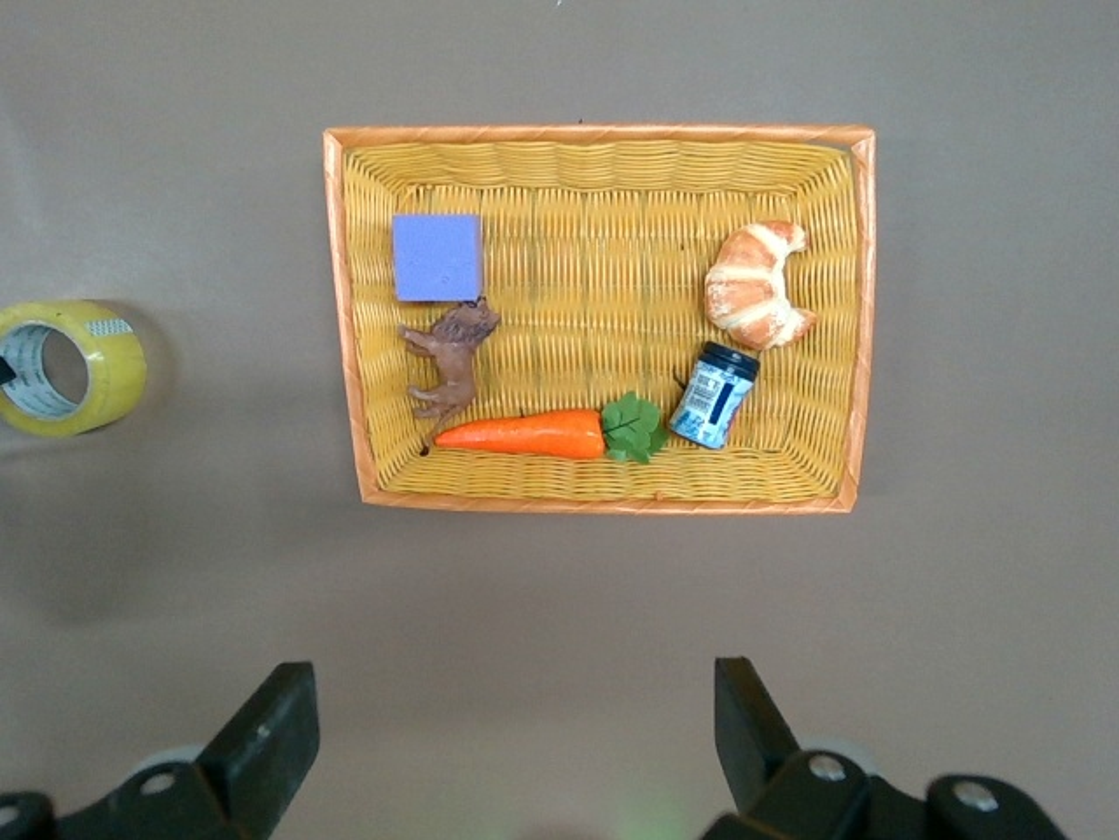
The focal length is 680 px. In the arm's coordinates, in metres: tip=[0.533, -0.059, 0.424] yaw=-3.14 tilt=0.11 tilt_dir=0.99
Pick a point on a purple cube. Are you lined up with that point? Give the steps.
Purple cube: at (437, 258)
Spot straight below the gripper: (575, 391)
Offset right in the image ~ -0.097 m
Offset up in the image ~ 0.108 m
Image right, in the arm's axes = (cos(yaw), sin(yaw)) = (cos(-3.14), sin(-3.14)) = (-1.000, -0.002)
Image up, in the arm's axes = (-sin(yaw), cos(yaw)) = (0.002, -1.000)
Move = offset right * image right + offset up * image up = -0.097 * (-1.000, -0.002) + 0.108 * (0.002, -1.000) = (0.097, -0.108) m
New position = tip + move = (0.533, -0.059) + (0.097, -0.108) = (0.630, -0.167) m
Distance to move = sqrt(0.097**2 + (-0.108)**2) = 0.145 m
Lined up (within 0.02 m)? 0.145 >= 0.02, so no
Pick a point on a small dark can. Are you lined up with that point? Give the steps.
Small dark can: at (712, 396)
Spot straight below the gripper: (575, 391)
Offset right in the image ~ 0.108 m
Offset up in the image ~ 0.003 m
Image right, in the arm's axes = (cos(yaw), sin(yaw)) = (cos(-3.14), sin(-3.14)) = (-1.000, -0.002)
Image up, in the arm's axes = (-sin(yaw), cos(yaw)) = (0.002, -1.000)
Move = offset right * image right + offset up * image up = 0.108 * (-1.000, -0.002) + 0.003 * (0.002, -1.000) = (-0.108, -0.003) m
New position = tip + move = (0.533, -0.059) + (-0.108, -0.003) = (0.425, -0.062) m
Distance to move = sqrt((-0.108)**2 + (-0.003)**2) = 0.108 m
Lined up (within 0.02 m)? 0.108 >= 0.02, so no
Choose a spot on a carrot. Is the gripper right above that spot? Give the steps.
Carrot: at (523, 433)
Spot straight below the gripper: (575, 391)
Offset right in the image ~ -0.042 m
Offset up in the image ~ -0.031 m
Image right, in the arm's axes = (cos(yaw), sin(yaw)) = (cos(-3.14), sin(-3.14)) = (-1.000, -0.002)
Image up, in the arm's axes = (-sin(yaw), cos(yaw)) = (0.002, -1.000)
Move = offset right * image right + offset up * image up = -0.042 * (-1.000, -0.002) + (-0.031) * (0.002, -1.000) = (0.042, 0.031) m
New position = tip + move = (0.533, -0.059) + (0.042, 0.031) = (0.575, -0.028) m
Distance to move = sqrt(0.042**2 + 0.031**2) = 0.052 m
Lined up (within 0.02 m)? 0.052 >= 0.02, so no
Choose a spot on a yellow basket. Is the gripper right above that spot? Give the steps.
Yellow basket: at (361, 315)
Spot straight below the gripper: (575, 391)
Offset right in the image ~ -0.160 m
Offset up in the image ~ 0.067 m
Image right, in the arm's axes = (cos(yaw), sin(yaw)) = (cos(-3.14), sin(-3.14)) = (-1.000, -0.002)
Image up, in the arm's axes = (-sin(yaw), cos(yaw)) = (0.002, -1.000)
Move = offset right * image right + offset up * image up = -0.160 * (-1.000, -0.002) + 0.067 * (0.002, -1.000) = (0.160, -0.067) m
New position = tip + move = (0.533, -0.059) + (0.160, -0.067) = (0.693, -0.126) m
Distance to move = sqrt(0.160**2 + (-0.067)**2) = 0.173 m
Lined up (within 0.02 m)? 0.173 >= 0.02, so no
